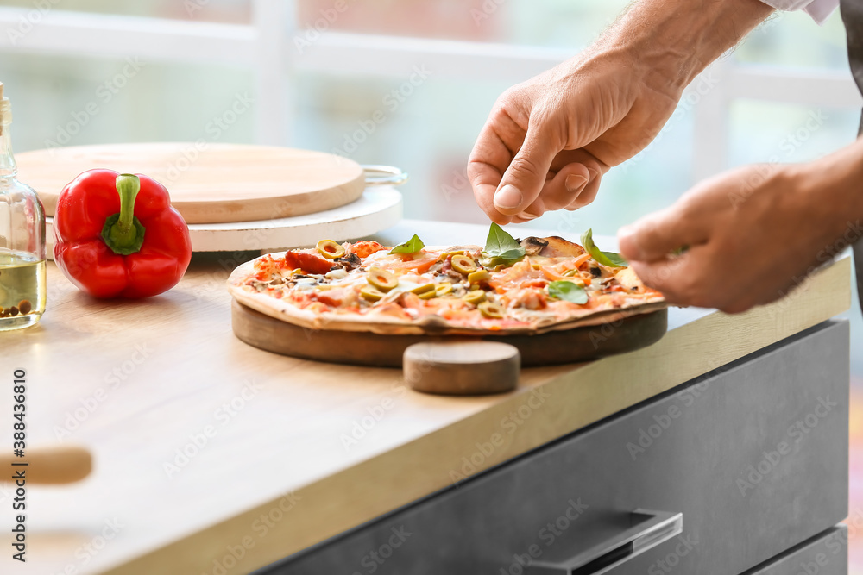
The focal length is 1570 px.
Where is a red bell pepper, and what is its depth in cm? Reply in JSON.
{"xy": [119, 235], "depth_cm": 119.3}
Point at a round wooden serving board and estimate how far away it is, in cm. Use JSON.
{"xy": [396, 345], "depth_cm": 101.5}
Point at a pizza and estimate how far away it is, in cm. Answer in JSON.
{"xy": [445, 286], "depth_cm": 108.7}
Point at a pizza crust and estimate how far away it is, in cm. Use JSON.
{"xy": [421, 323], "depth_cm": 100.2}
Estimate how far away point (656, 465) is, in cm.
107.9
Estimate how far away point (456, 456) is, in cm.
93.3
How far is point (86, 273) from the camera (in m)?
1.176
